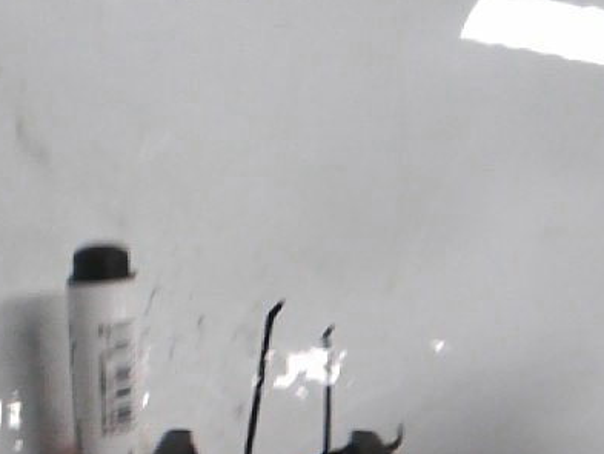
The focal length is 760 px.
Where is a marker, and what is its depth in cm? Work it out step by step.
Location: (105, 339)
Endpoints: (72, 388), (141, 383)
Size in pixels = √((141 - 72)² + (388 - 383)²) = 69 px
Real size ≈ 1.6 cm
Distance = focal length · real size / size in pixels = 760 · 1.6 / 69 = 17.6 cm
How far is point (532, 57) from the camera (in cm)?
29.8
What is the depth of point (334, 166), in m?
0.245
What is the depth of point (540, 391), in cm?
30.8
